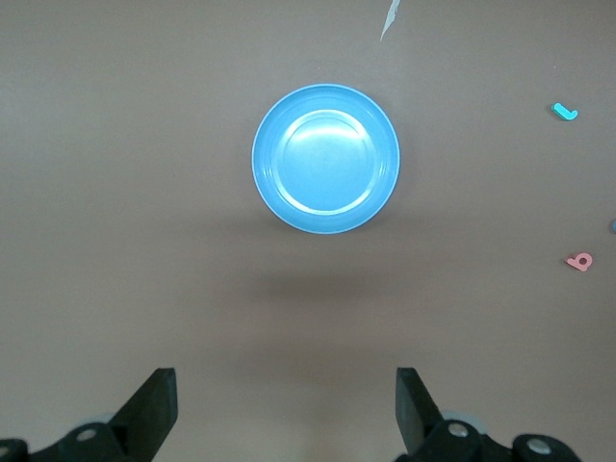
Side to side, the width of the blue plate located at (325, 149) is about 8 inches.
